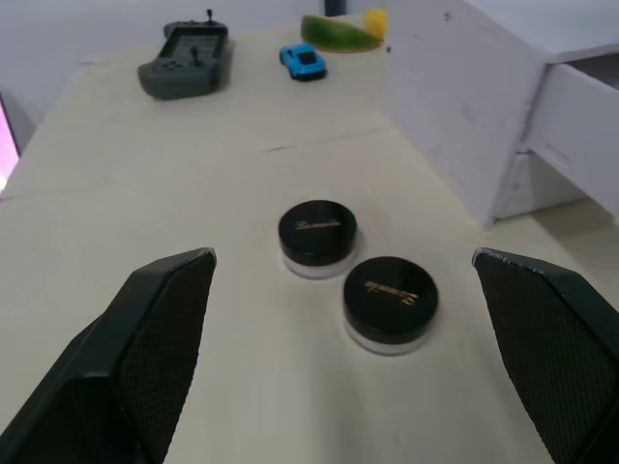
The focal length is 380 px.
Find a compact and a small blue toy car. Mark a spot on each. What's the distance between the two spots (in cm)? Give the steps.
Compact: pixel (390, 294), depth ≈ 21.3 cm
Small blue toy car: pixel (306, 65), depth ≈ 47.0 cm
Difference across the image ≈ 24.1 cm
Depth difference = 47.0 - 21.3 = 25.7 cm
Total distance = √(difference across the image² + depth difference²) = √(24.1² + 25.7²) = 35.2 cm
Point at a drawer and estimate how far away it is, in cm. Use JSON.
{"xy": [590, 79], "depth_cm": 18.4}
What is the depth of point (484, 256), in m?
0.098
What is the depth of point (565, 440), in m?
0.066
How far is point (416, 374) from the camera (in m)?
0.207
